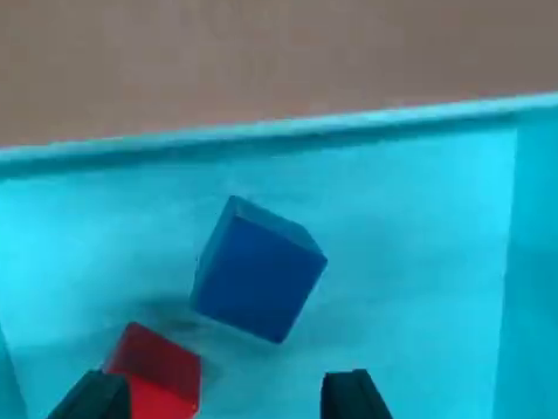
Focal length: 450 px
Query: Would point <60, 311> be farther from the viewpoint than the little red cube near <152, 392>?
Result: yes
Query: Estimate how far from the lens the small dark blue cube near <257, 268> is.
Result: 0.20 metres
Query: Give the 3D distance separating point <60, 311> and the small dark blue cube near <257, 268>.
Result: 0.13 metres
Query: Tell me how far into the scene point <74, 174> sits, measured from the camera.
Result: 0.23 metres
